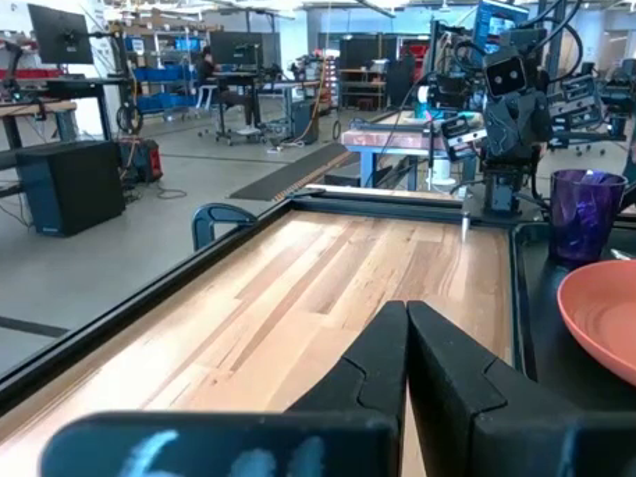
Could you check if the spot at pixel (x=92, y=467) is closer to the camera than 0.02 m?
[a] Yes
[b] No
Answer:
[b] No
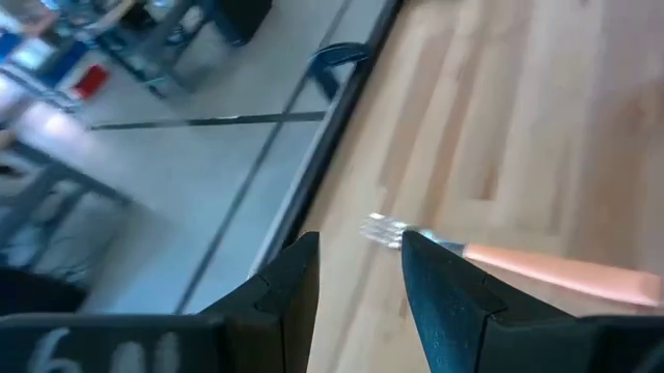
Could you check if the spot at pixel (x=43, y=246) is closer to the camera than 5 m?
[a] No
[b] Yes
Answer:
[b] Yes
